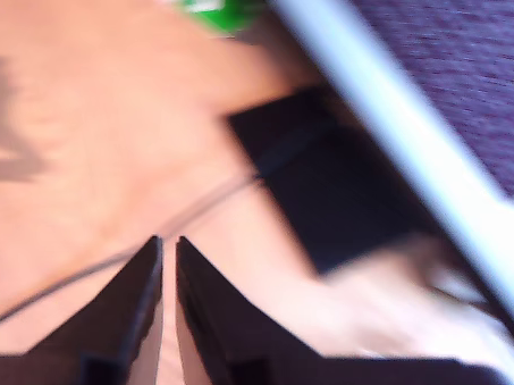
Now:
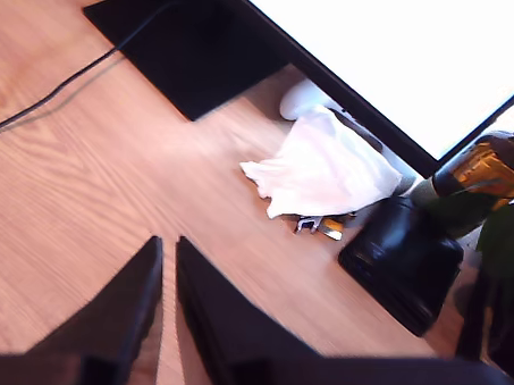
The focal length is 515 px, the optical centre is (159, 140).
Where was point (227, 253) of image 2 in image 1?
out of view
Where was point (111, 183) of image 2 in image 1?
hidden
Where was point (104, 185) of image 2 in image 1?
hidden
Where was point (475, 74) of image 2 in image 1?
out of view
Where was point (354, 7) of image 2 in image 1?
out of view
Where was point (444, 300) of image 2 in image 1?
out of view
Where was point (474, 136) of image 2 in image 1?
out of view
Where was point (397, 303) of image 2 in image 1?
out of view
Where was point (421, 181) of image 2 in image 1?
out of view
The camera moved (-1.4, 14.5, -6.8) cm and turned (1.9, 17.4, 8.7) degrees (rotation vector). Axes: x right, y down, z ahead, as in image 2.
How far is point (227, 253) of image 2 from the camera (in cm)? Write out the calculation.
Same point in image 1: out of view, so can't triangulate
Depth ≈ 44.6 cm
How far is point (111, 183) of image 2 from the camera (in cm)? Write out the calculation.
Same point in image 1: hidden, so can't triangulate
Depth ≈ 45.5 cm
